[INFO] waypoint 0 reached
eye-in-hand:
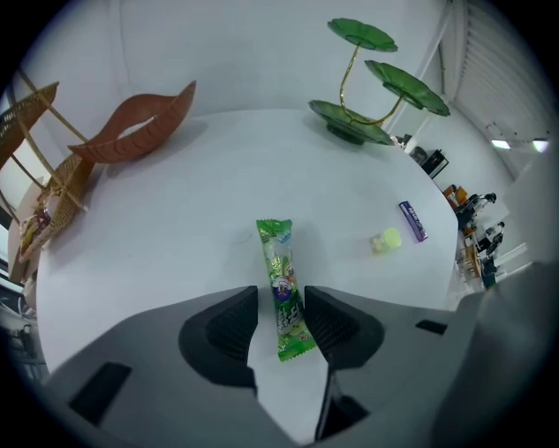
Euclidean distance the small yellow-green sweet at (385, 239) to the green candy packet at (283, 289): 11.8 cm
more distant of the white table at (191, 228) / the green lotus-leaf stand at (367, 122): the green lotus-leaf stand
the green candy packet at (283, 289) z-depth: 9.4 cm
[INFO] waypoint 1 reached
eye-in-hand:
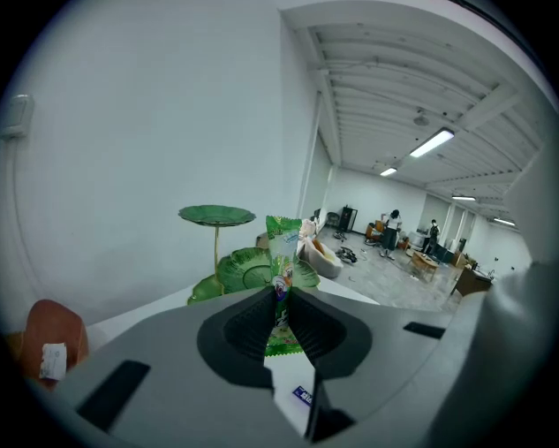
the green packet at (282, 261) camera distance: 10.6 cm
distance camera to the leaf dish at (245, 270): 27.7 cm
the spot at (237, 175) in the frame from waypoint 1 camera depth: 62.8 cm
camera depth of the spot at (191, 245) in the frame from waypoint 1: 49.9 cm
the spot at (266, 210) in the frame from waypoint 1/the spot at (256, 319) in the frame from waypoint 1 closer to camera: the spot at (256, 319) in the frame from waypoint 1
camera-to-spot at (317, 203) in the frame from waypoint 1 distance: 365.0 cm
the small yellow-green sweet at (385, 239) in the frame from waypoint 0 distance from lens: 12.0 cm
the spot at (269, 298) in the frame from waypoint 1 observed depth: 9.6 cm
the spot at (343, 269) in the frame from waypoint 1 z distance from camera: 250.6 cm
